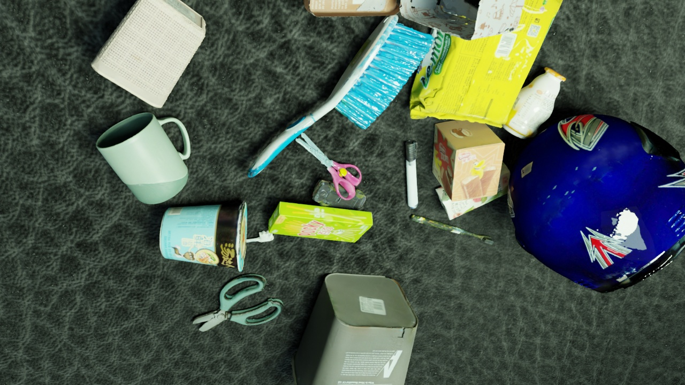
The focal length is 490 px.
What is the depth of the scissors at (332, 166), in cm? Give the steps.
Edge pixels: (303, 132), (354, 197)
Physical size across the view ≈ 12.8 cm
Size in the image = √((354 − 303)² + (197 − 132)²) = 83 px
Distance from the camera = focal length × physical size / size in the image = 490 × 12.8 / 83 = 75.6 cm
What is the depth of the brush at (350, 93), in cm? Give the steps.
Edge pixels: (397, 16), (248, 177)
Physical size across the view ≈ 31.4 cm
Size in the image = √((397 − 248)² + (177 − 16)²) = 219 px
Distance from the camera = focal length × physical size / size in the image = 490 × 31.4 / 219 = 70.3 cm
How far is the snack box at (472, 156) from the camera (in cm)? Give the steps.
Edge pixels: (465, 120), (465, 199)
Physical size across the view ≈ 12.6 cm
Size in the image = 199 − 120 = 79 px
Distance from the camera = focal length × physical size / size in the image = 490 × 12.6 / 79 = 78.2 cm
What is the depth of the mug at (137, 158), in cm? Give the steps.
Edge pixels: (125, 118), (180, 190)
Physical size across the view ≈ 12.7 cm
Size in the image = √((180 − 125)² + (190 − 118)²) = 91 px
Distance from the camera = focal length × physical size / size in the image = 490 × 12.7 / 91 = 68.4 cm
